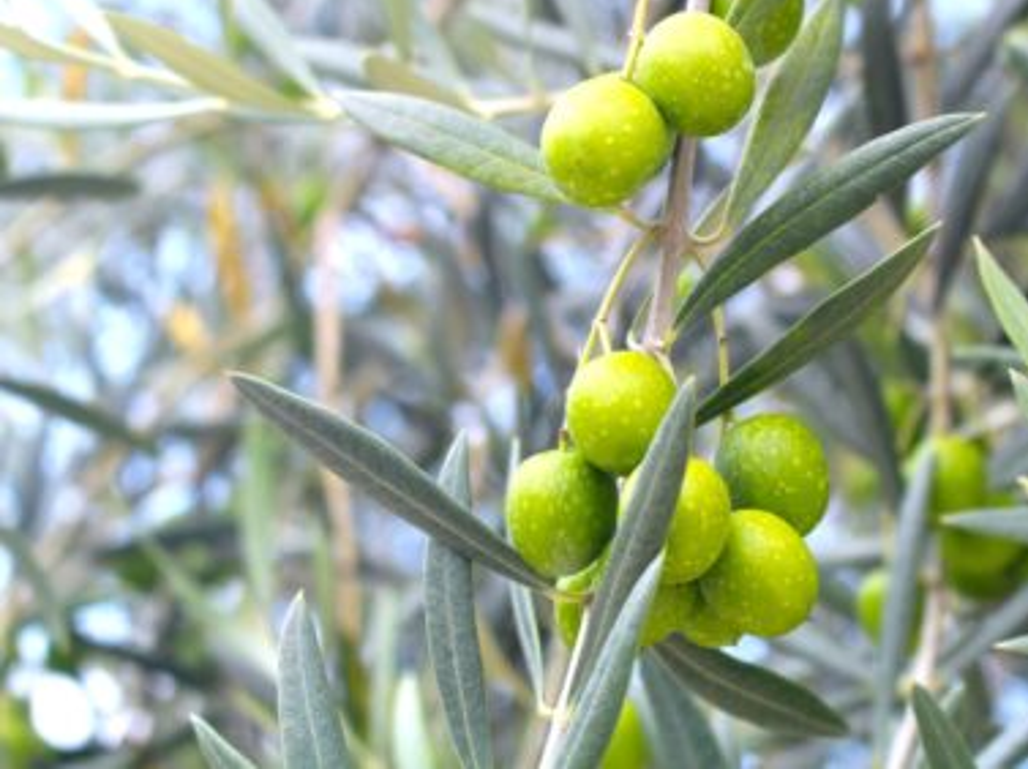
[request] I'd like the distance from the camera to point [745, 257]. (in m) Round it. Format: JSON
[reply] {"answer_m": 0.43}
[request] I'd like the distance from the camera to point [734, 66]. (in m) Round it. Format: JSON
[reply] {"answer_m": 0.42}
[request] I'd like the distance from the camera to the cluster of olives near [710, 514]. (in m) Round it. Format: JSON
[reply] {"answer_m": 0.41}
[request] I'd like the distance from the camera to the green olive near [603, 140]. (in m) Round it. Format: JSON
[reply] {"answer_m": 0.42}
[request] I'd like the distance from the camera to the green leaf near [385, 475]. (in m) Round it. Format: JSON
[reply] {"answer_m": 0.42}
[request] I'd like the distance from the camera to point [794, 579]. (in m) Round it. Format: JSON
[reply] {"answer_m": 0.41}
